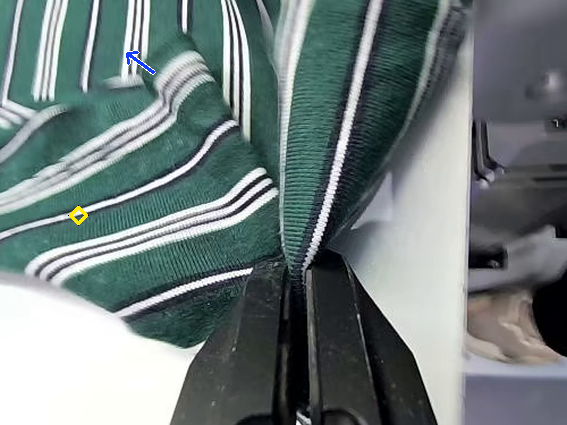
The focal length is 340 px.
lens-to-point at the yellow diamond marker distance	131mm
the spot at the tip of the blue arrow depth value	147mm
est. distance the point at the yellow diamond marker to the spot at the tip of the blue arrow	70mm
